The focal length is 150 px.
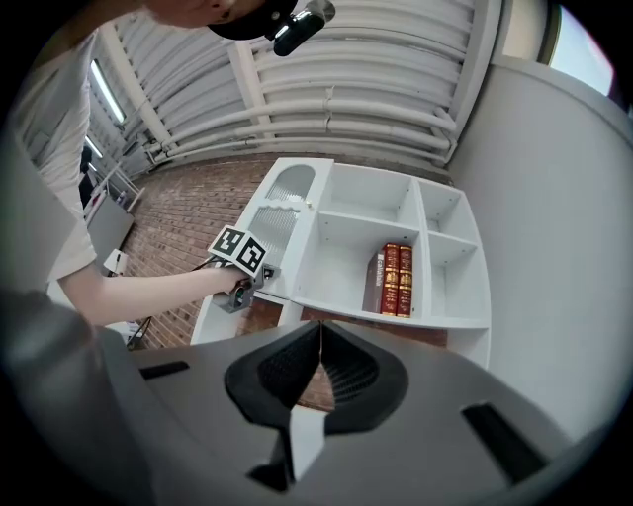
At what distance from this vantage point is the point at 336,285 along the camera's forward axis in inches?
26.09

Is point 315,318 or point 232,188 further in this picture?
point 232,188

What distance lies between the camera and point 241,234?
25.9 cm

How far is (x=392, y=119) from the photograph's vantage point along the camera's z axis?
0.978 meters

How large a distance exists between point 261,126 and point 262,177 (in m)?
0.520

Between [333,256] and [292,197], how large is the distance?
0.334 meters

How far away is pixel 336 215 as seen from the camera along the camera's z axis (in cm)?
53.5

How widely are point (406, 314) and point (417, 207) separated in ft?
1.361

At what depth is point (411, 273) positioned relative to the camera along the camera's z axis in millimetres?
485

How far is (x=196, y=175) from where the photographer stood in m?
1.383

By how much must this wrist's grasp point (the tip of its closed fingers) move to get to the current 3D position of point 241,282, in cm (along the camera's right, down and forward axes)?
(-15.7, 1.3, 18.9)

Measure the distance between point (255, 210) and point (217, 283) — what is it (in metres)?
0.388

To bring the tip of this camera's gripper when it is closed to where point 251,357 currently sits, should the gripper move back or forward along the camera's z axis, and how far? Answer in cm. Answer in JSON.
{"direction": "back", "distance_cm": 4.9}

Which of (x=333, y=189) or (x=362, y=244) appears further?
(x=333, y=189)

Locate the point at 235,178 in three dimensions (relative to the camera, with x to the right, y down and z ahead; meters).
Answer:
(-0.775, -0.683, 1.214)

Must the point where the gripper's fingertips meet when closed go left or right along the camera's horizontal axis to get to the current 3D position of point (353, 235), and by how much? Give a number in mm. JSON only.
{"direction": "right", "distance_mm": 152}

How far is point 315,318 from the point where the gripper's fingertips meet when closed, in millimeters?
599

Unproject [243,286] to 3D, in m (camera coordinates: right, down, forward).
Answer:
(-0.157, 0.073, 0.291)

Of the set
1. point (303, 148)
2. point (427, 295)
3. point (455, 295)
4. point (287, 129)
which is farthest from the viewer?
point (303, 148)

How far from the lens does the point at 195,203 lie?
1.136 meters

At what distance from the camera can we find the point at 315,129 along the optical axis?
103.7 cm

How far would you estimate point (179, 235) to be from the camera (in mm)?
986

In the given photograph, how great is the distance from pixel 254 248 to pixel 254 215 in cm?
34.6

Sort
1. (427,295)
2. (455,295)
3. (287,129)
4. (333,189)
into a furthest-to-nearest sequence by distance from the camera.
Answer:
(287,129) → (333,189) → (455,295) → (427,295)

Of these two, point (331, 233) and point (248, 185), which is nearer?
point (331, 233)

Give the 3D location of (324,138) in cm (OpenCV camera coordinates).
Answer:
(5.2, -96.4, 110.3)

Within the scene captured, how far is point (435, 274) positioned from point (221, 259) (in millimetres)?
852
